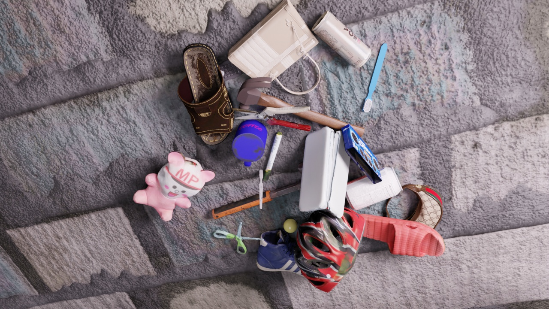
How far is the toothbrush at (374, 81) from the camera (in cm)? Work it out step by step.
Edges: (384, 43), (365, 112)
Physical span across the view ≈ 16.8 cm
Span in the image = sqrt((384 - 365)^2 + (112 - 43)^2) = 72 px
Focal length ≈ 390 px
Distance = focal length * physical span / span in the image = 390 * 16.8 / 72 = 91.0 cm
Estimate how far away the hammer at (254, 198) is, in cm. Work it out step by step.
Edges: (212, 216), (301, 169)
Physical span across the view ≈ 28.2 cm
Span in the image = sqrt((301 - 212)^2 + (216 - 169)^2) = 101 px
Distance = focal length * physical span / span in the image = 390 * 28.2 / 101 = 108.9 cm
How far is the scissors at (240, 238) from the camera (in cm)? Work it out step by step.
Edges: (213, 233), (264, 240)
Physical span across the view ≈ 15.0 cm
Span in the image = sqrt((264 - 213)^2 + (240 - 233)^2) = 51 px
Distance = focal length * physical span / span in the image = 390 * 15.0 / 51 = 114.7 cm
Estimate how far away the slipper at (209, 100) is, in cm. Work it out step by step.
Edges: (187, 46), (220, 142)
Physical span across the view ≈ 24.4 cm
Span in the image = sqrt((220 - 187)^2 + (142 - 46)^2) = 102 px
Distance = focal length * physical span / span in the image = 390 * 24.4 / 102 = 93.3 cm
